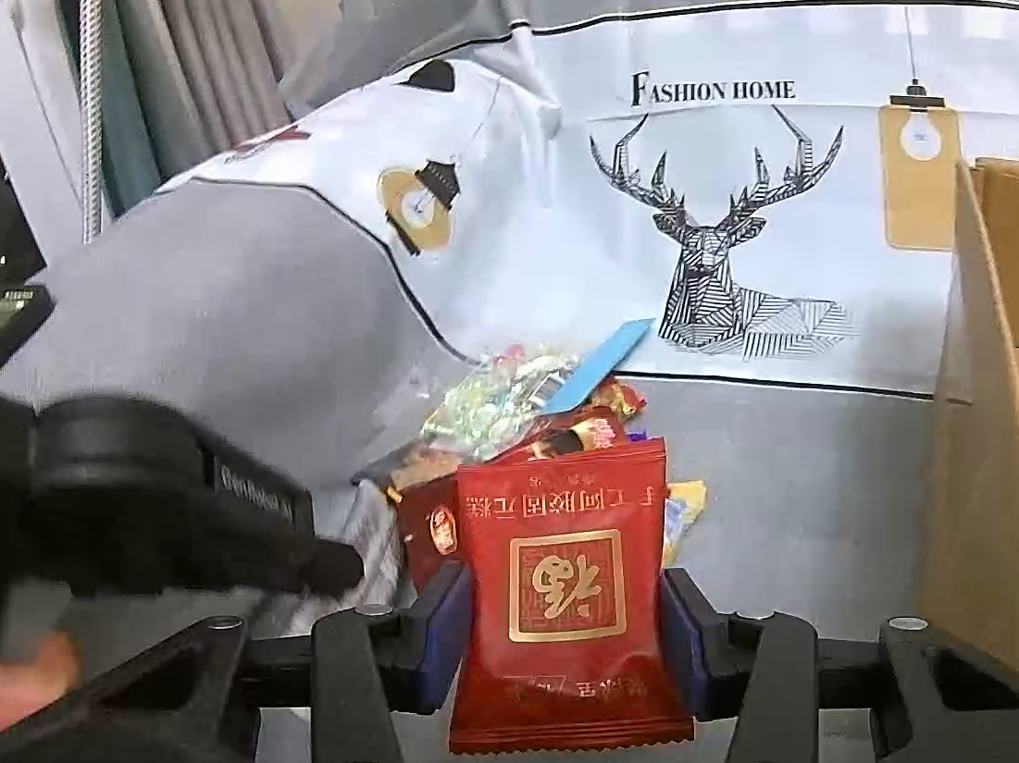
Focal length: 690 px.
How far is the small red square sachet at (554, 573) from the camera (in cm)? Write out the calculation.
Physical size ≈ 6.0 cm
Opposite edges: (543, 459), (572, 748)
Apparent size = √((572 − 543)² + (748 − 459)²) = 290 px
Depth = focal length × physical size ÷ apparent size = 690 × 6.0 ÷ 290 = 14.3 cm
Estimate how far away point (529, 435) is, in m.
0.345
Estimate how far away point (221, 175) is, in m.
0.366
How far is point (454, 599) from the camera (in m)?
0.119
